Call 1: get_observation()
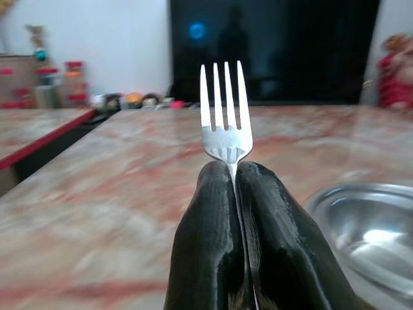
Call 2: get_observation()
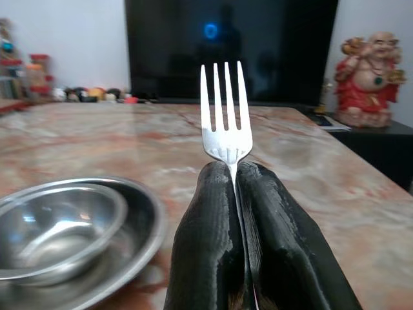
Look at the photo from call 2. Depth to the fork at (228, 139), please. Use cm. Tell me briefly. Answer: The fork at (228, 139) is at a depth of 11.8 centimeters.
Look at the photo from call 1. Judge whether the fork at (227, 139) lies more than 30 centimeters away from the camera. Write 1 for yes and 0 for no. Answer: 0
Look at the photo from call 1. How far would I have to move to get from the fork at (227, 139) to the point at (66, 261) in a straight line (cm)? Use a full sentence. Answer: The fork at (227, 139) and the point at (66, 261) are 22.6 centimeters apart.
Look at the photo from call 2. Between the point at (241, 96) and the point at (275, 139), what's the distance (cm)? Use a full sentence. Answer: Taking depth into account, the point at (241, 96) and the point at (275, 139) are 44.5 centimeters apart.
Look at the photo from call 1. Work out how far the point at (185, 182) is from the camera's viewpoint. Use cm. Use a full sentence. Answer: Measured from the camera, the point at (185, 182) is 39.3 centimeters away.
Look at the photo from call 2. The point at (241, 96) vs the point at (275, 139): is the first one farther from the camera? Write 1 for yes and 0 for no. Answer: 0
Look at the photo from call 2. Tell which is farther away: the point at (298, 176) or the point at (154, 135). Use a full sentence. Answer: Of the point at (298, 176) and the point at (154, 135), the more distant from the viewpoint is the point at (154, 135).
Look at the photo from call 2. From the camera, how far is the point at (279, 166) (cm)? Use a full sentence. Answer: From where the picture was taken, the point at (279, 166) is about 43.0 centimeters away.
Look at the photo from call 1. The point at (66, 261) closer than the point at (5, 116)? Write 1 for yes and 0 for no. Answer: 1
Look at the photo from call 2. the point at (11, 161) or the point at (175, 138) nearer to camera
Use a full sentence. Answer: In the depth comparison of the point at (11, 161) and the point at (175, 138), the closer one is the point at (11, 161).
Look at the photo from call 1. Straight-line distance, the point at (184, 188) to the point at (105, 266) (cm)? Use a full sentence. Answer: The real-world distance between the point at (184, 188) and the point at (105, 266) is approximately 15.8 centimeters.
